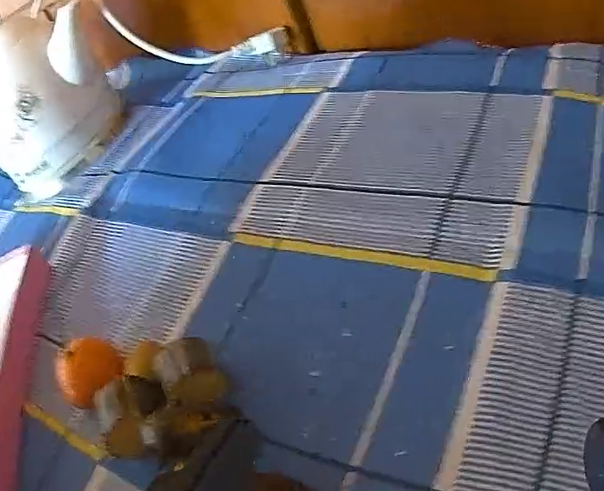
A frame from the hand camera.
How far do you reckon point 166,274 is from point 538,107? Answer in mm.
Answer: They're about 268 millimetres apart.
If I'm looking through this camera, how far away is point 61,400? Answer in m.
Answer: Depth: 0.289 metres.
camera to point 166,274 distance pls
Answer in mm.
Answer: The camera is 327 millimetres from point 166,274.
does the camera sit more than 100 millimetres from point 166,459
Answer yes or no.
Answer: Yes.
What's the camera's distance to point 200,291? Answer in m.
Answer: Around 0.305 metres.
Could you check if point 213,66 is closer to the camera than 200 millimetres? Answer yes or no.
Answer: No.
